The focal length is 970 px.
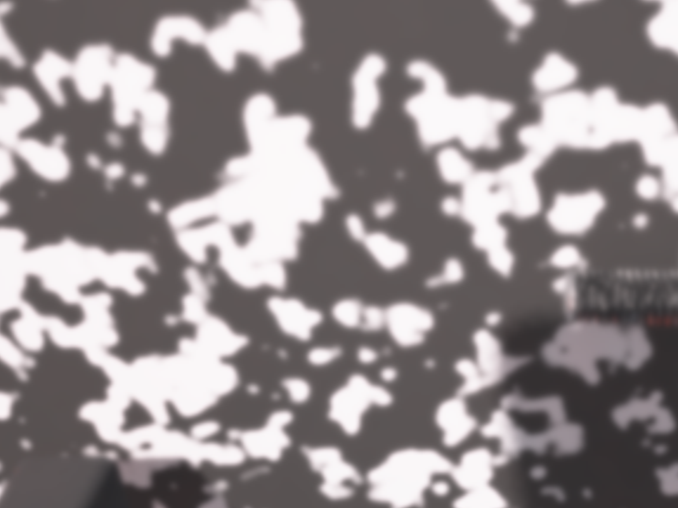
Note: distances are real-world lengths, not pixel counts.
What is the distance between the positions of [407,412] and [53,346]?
3.4cm

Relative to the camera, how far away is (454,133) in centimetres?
8.3

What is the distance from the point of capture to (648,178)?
0.082 meters

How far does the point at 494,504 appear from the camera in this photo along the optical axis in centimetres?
10.1

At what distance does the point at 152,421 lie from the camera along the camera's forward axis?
10.0 centimetres

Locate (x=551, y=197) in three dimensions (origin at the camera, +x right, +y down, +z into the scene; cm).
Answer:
(1.9, -0.5, 8.4)

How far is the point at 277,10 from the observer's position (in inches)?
3.14

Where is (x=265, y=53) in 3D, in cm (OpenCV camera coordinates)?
(-0.6, -1.6, 8.1)

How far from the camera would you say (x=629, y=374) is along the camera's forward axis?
9.2cm

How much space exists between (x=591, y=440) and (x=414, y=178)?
0.034 metres

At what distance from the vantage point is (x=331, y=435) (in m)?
0.099

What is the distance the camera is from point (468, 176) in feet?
0.276

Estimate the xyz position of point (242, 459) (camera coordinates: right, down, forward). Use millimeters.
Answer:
(-10, 21, 101)

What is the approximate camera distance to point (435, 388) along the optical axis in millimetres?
95
